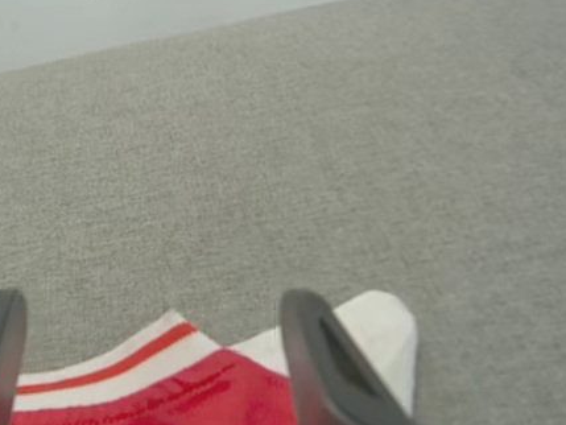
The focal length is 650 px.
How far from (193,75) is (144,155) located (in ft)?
0.25

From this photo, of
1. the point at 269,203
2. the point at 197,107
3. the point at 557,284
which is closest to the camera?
the point at 557,284

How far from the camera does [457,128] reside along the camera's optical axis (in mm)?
269

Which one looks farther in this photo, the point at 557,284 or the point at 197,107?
the point at 197,107

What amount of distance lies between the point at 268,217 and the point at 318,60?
0.12 m

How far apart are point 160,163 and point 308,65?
10.0cm

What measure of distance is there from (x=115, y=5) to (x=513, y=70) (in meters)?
0.34

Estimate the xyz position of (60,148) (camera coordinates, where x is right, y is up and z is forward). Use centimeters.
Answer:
(-9.8, 2.9, 27.5)

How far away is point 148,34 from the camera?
0.54m

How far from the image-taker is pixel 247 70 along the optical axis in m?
0.33

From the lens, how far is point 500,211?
0.23 m

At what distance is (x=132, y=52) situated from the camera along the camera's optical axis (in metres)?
0.37

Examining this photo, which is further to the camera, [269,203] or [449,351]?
[269,203]

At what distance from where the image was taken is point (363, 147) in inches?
10.28

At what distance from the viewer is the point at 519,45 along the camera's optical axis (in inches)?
12.88

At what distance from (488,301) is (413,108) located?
108 millimetres

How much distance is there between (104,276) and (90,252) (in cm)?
1.5

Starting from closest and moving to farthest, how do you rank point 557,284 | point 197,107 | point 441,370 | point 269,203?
point 441,370 < point 557,284 < point 269,203 < point 197,107

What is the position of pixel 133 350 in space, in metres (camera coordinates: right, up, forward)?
(-0.043, -0.040, 0.181)

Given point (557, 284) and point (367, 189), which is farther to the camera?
point (367, 189)

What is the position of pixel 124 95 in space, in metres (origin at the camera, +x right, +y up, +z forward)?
(-0.078, 0.058, 0.314)

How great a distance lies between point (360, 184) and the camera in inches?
9.58

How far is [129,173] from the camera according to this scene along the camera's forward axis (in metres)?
0.26
